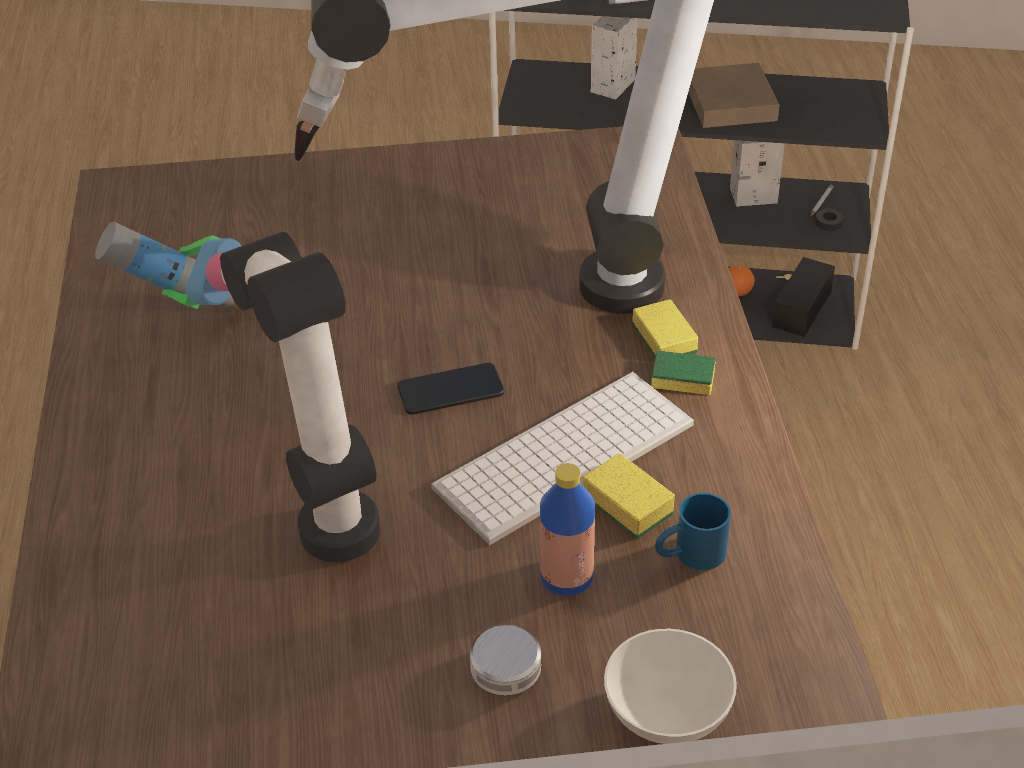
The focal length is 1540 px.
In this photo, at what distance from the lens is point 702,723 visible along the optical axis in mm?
1789

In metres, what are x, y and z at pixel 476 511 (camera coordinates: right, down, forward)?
(-0.047, 0.168, 2.032)

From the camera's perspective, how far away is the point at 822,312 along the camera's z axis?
3721mm

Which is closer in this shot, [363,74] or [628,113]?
[628,113]

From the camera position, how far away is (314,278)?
69.58 inches

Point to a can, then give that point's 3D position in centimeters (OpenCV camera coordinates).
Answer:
(505, 660), at (-0.8, 32.8, 182.9)

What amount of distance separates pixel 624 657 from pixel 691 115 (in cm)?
180.2

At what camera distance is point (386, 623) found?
191.8 centimetres

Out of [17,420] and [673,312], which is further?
[17,420]

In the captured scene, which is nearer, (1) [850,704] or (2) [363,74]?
(1) [850,704]

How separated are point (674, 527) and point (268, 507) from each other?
0.546 m

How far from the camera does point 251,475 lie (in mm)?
2112

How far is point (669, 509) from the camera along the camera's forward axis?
2029 millimetres

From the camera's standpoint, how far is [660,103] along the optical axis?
2.132m

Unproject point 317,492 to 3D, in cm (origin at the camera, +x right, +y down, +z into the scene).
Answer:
(-23.9, 13.4, 190.1)

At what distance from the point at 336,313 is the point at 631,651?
0.529 m

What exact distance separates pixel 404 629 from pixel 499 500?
23.2cm

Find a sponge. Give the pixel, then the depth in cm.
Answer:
[683, 372], 221.0 cm

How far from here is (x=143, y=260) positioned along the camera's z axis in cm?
224.8
